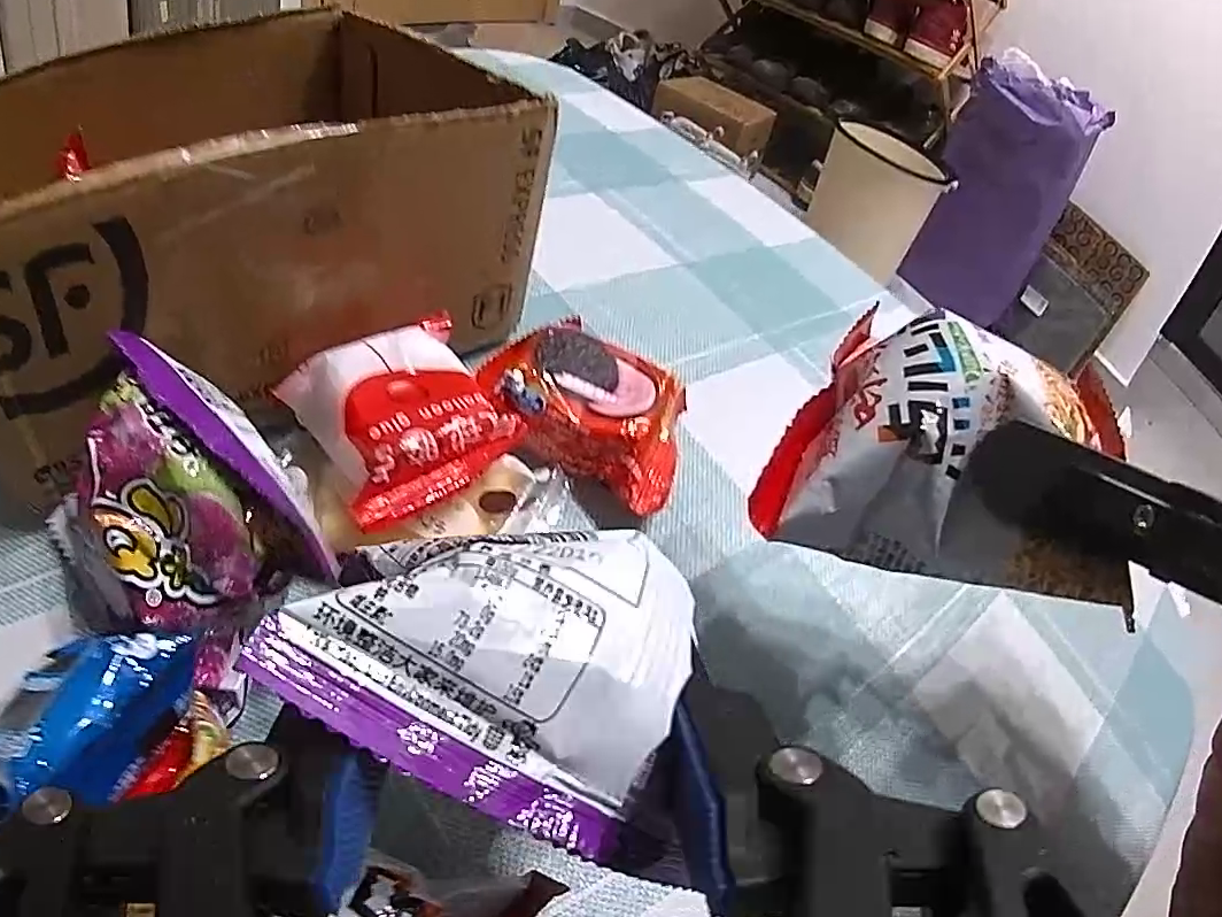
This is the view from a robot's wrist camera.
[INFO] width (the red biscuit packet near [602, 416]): 71 mm
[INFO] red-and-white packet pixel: [407, 428]
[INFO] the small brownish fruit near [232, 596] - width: Not found
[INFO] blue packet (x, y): [85, 726]
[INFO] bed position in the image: Can't see any bed
